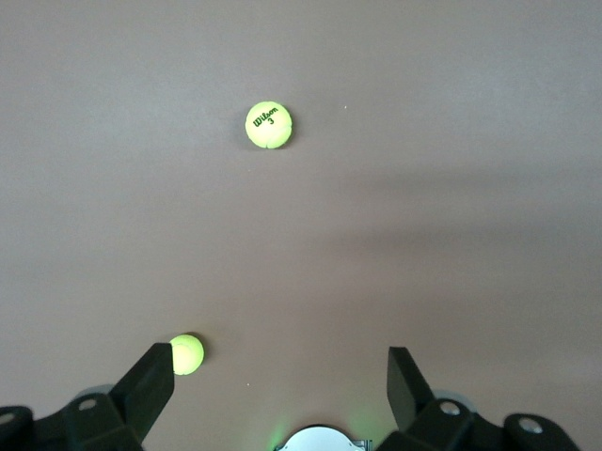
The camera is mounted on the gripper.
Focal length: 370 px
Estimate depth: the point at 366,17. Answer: About 54.4 cm.
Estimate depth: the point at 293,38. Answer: About 55.0 cm.
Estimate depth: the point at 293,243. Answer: About 62.7 cm.
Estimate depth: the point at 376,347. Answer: About 67.4 cm.
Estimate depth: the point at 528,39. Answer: About 55.2 cm.
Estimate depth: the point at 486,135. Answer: About 58.6 cm.
